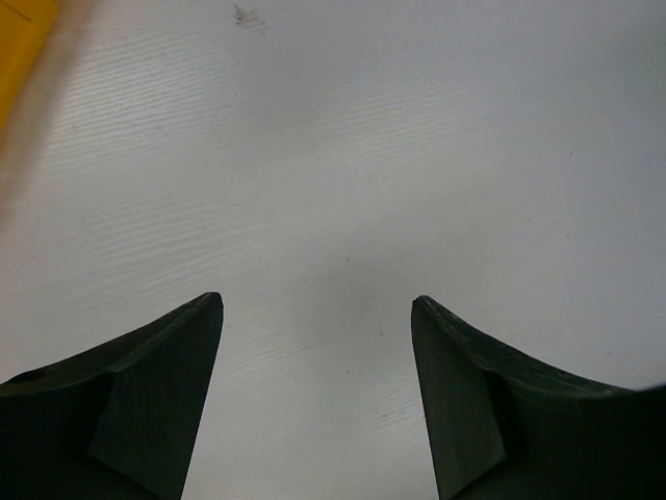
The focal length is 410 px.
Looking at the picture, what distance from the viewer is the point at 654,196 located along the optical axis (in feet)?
1.168

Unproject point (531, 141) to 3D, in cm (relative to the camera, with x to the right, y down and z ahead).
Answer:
(16.1, -9.2, 32.0)

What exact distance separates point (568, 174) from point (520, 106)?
0.237ft

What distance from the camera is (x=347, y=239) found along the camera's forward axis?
0.303 meters

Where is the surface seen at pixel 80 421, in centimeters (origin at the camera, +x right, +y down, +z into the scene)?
(-4.2, 2.8, 6.8)

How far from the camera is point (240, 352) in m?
0.302

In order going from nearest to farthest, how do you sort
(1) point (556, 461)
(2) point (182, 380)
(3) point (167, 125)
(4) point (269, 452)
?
1. (1) point (556, 461)
2. (2) point (182, 380)
3. (3) point (167, 125)
4. (4) point (269, 452)

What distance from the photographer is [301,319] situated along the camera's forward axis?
0.307m

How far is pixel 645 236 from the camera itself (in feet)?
1.190

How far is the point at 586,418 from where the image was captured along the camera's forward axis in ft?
0.156

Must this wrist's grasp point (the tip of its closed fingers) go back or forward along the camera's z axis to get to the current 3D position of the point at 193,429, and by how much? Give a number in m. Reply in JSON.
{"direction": "back", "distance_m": 0.028}

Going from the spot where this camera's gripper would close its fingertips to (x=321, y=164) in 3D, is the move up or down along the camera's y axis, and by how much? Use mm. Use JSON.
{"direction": "up", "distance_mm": 82}

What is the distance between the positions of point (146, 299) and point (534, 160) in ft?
1.027

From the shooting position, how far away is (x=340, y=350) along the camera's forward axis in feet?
1.048

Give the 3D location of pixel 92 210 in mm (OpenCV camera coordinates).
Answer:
(-154, -30, 262)

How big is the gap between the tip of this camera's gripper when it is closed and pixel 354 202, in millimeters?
161

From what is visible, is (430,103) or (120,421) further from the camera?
(430,103)

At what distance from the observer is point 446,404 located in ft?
0.340

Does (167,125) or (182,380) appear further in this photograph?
(167,125)

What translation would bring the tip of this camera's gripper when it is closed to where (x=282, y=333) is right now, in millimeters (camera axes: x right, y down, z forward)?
(-29, 41, 157)

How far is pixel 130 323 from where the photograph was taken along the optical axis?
0.281m

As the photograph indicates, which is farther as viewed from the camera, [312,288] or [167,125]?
[312,288]

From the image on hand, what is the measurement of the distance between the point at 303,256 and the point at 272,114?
10.1 cm

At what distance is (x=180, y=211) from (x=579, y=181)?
317 mm

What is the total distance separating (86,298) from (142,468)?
22.0 centimetres

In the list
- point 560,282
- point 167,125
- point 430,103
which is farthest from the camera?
point 560,282

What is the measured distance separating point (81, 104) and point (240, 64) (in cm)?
10.2
